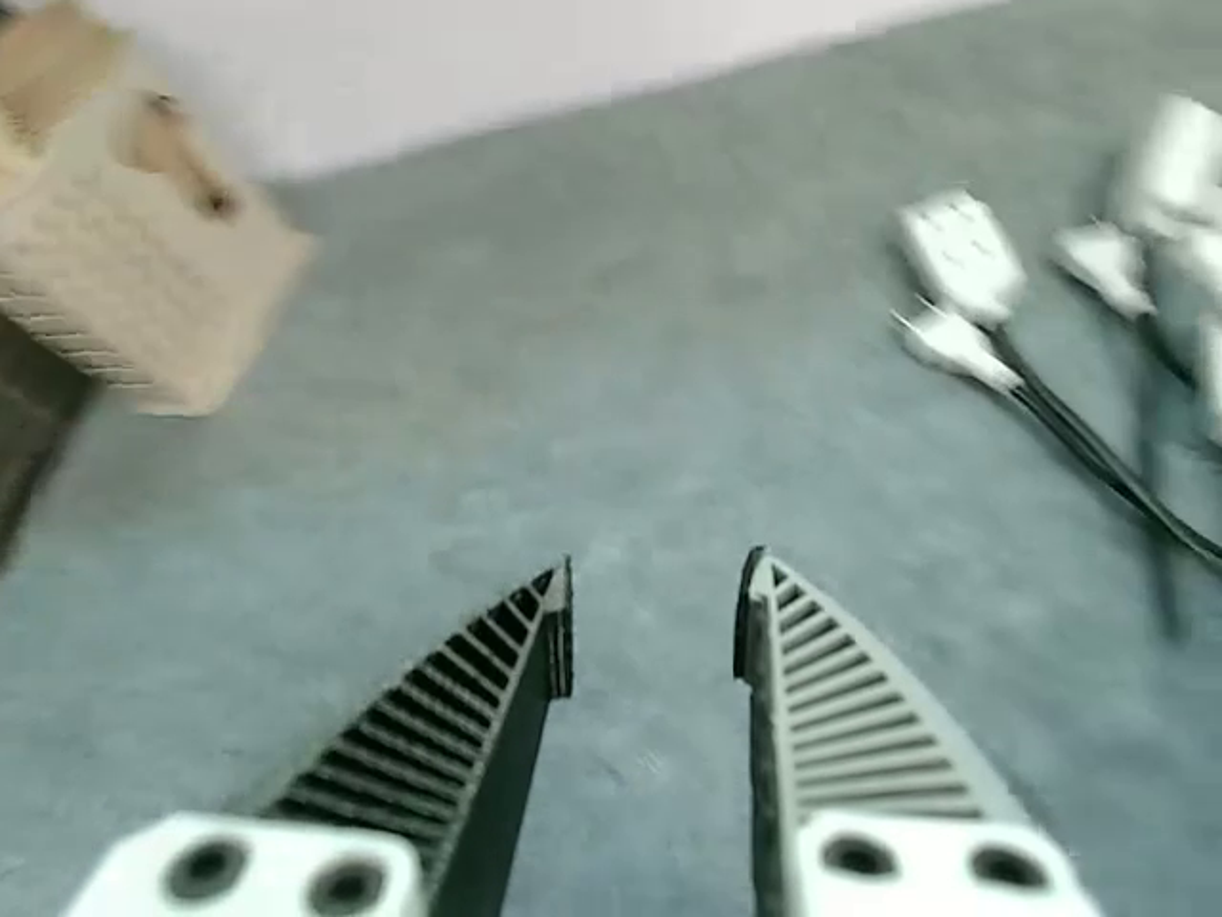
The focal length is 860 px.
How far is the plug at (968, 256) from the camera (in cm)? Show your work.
Physical size ≈ 3.6 cm
Opposite edges: (923, 281), (1005, 236)
Size in pixels = √((1005 - 923)² + (281 - 236)²) = 94 px
Depth = focal length · physical size / size in pixels = 860 · 3.6 / 94 = 32.9 cm
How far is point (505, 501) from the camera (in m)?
0.371
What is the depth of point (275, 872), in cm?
7.1
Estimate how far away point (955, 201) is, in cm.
35.7
